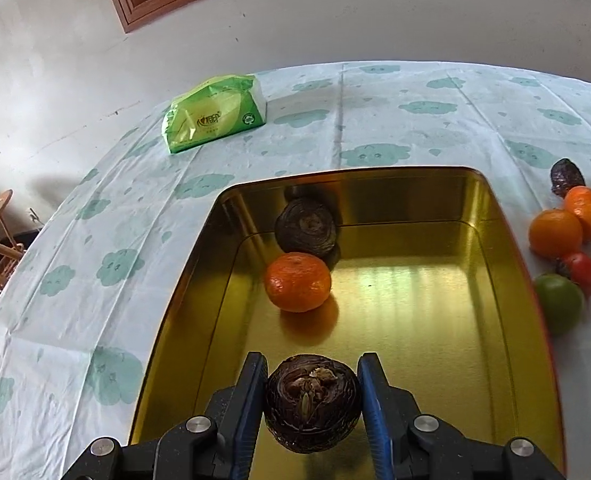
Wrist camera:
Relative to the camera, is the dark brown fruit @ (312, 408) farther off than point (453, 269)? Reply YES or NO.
NO
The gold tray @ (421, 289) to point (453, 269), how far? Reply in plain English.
Point (453, 269) lies at a distance from the gold tray @ (421, 289) of about 0.027 meters.
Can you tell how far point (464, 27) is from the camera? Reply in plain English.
From the lens, point (464, 27) is about 0.594 meters away.
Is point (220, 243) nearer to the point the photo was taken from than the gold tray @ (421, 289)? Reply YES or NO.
NO
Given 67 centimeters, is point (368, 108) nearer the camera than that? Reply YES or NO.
YES
